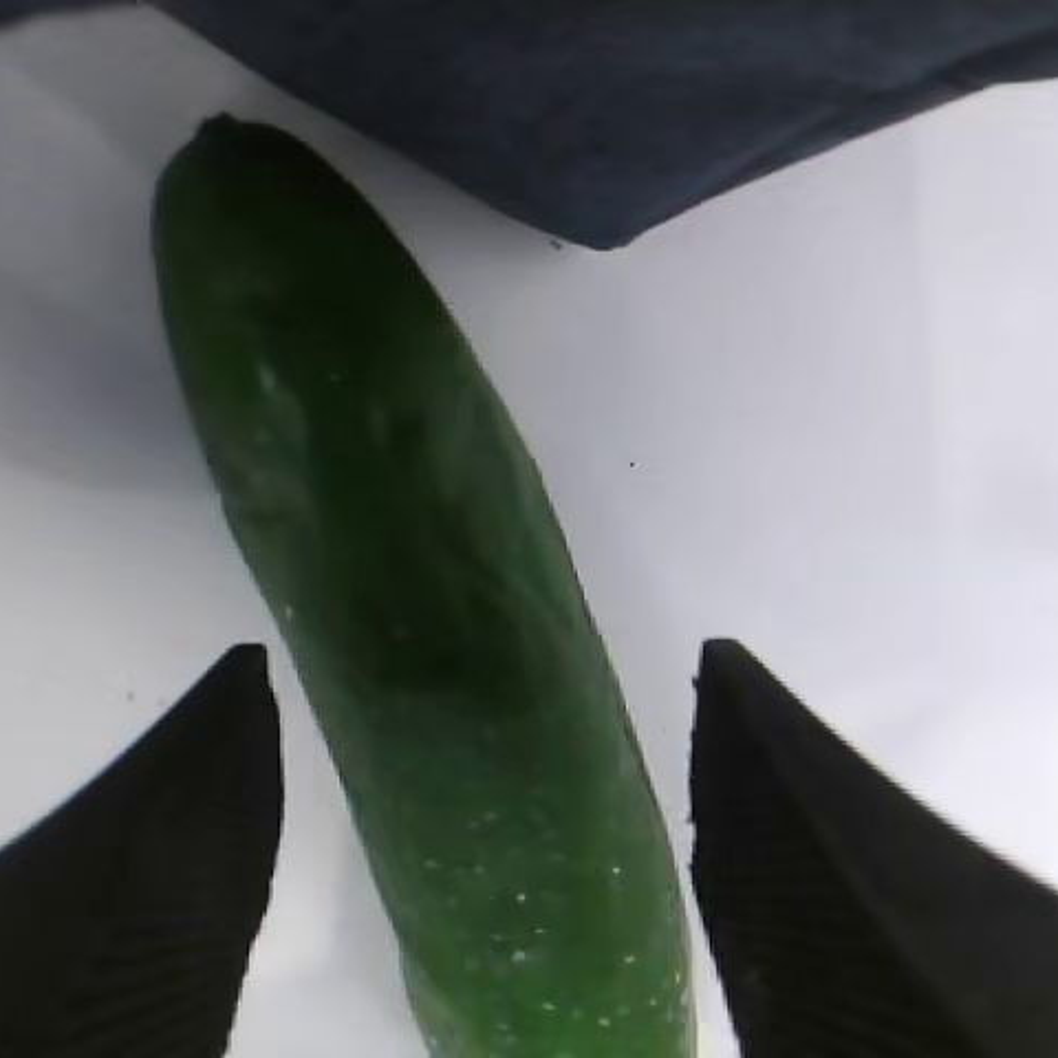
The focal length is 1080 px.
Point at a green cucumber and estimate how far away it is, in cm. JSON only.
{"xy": [389, 512], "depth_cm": 13.0}
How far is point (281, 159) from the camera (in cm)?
13.6
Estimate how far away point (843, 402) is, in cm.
21.1
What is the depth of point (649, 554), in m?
0.194
